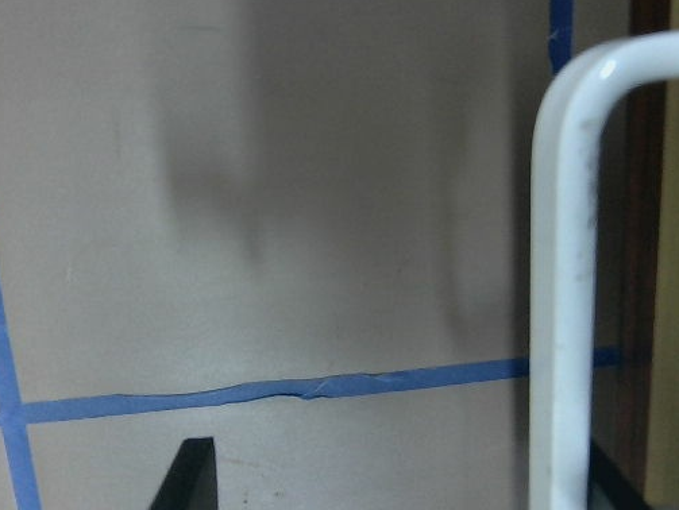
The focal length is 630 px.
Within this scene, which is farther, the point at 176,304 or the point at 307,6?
the point at 176,304

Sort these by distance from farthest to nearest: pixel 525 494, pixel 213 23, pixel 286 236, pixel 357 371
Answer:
1. pixel 525 494
2. pixel 357 371
3. pixel 286 236
4. pixel 213 23

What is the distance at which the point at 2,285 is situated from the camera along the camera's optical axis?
25.8 cm

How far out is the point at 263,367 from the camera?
0.281 meters

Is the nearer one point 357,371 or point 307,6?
point 307,6

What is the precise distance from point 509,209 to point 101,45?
0.593ft

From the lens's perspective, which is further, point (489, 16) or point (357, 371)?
point (357, 371)

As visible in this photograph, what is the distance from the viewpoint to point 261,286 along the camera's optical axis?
0.271 metres

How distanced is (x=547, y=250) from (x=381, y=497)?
7.78 inches

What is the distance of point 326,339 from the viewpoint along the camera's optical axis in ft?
0.920

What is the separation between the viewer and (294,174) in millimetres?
260

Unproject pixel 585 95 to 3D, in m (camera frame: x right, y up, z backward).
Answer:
(0.056, 0.036, -0.142)

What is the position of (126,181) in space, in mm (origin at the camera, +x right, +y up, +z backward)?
(-87, 30, -252)

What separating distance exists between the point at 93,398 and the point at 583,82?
0.234 m

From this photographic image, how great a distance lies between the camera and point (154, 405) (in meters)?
0.279

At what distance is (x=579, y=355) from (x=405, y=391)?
0.153m

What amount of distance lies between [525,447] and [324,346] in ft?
0.372

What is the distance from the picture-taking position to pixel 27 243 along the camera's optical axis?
0.254 meters

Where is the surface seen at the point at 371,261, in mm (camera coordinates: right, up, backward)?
(14, -3, -273)

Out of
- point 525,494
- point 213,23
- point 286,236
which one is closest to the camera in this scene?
point 213,23

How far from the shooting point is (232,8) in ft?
0.786

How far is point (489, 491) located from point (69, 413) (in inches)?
7.89

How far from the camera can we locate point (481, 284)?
11.11 inches
